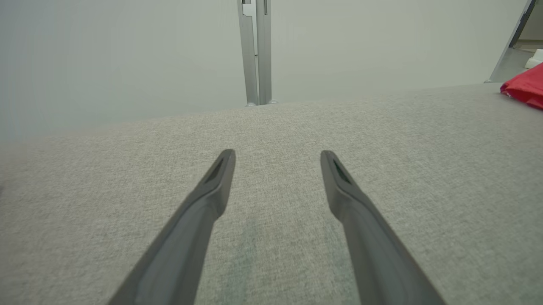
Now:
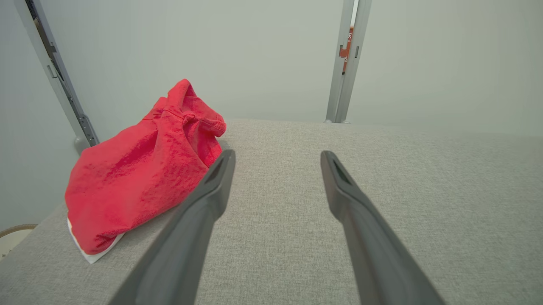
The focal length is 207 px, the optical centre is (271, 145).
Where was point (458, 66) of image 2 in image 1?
[384, 15]
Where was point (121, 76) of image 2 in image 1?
out of view
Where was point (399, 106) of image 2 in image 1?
[329, 72]
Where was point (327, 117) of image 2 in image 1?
[249, 100]
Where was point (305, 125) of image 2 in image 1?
[188, 119]
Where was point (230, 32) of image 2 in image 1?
out of view
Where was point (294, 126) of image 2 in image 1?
[167, 125]
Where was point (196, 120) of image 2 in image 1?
out of view
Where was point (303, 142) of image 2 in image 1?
[168, 155]
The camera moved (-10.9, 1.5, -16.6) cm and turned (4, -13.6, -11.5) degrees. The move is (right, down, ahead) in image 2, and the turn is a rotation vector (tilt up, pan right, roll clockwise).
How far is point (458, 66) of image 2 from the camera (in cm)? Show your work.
In image 1: (384, 15)
Lens distortion: too large to triangulate
Depth ≈ 66.3 cm
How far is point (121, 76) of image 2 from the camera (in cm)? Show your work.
In image 1: out of view, so can't triangulate
Depth ≈ 73.7 cm
